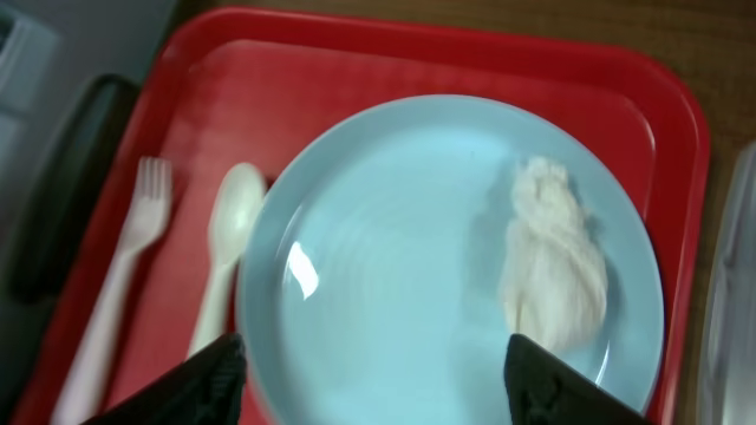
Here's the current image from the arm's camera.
how much sideways and how much vertical for the gripper to target the red tray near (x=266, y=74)
Answer:
6.8 centimetres left; 5.0 centimetres up
What's the along-axis gap between the gripper tips and the red tray?
Answer:
Roughly 17.7 centimetres
